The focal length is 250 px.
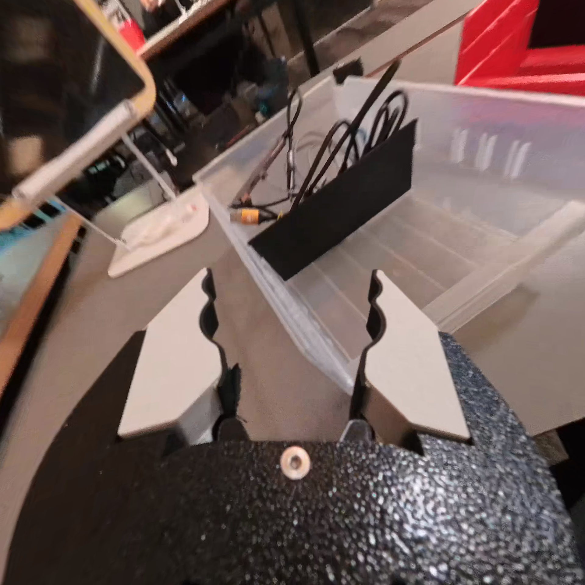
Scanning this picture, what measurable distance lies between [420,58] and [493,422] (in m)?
0.627

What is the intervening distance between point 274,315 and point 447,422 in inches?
8.65

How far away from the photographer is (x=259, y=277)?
0.199m

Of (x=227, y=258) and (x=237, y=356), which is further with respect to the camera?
(x=227, y=258)

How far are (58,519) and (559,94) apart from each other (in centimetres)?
40.4

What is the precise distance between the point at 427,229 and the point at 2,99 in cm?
53.0

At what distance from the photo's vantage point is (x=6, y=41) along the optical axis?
0.298 metres

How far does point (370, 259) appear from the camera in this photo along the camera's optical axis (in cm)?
26.3

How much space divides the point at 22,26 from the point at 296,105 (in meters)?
0.354

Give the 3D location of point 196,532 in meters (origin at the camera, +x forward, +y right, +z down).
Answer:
(0.041, -0.016, 0.040)

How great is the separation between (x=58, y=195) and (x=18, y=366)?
233.6cm

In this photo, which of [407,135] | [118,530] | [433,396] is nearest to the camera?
[118,530]

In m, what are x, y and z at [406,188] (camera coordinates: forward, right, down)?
(0.280, 0.130, -0.119)

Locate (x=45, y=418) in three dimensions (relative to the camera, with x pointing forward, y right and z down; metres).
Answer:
(0.326, -0.328, 0.168)

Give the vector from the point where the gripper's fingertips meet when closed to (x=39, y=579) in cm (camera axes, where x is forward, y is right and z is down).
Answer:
(-11.3, -4.1, 6.1)

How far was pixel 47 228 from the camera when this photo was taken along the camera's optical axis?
24.65 inches

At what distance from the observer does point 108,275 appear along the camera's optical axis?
473 mm

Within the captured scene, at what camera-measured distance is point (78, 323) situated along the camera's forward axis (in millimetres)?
421

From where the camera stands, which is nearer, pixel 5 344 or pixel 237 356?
pixel 237 356

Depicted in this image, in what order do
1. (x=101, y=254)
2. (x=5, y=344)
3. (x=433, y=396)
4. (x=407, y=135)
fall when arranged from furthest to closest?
(x=101, y=254), (x=5, y=344), (x=407, y=135), (x=433, y=396)

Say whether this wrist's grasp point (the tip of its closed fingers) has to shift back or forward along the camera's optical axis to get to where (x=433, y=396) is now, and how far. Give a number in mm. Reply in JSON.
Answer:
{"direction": "back", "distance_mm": 85}

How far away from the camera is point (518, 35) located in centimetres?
29.5

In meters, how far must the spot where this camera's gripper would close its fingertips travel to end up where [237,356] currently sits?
0.151

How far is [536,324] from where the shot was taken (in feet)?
0.585

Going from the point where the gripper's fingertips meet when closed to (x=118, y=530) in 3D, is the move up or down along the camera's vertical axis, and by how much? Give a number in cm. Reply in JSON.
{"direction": "down", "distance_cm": 5.5}

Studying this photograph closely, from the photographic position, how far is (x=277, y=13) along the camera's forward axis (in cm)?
289.3

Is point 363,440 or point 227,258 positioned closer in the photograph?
point 363,440
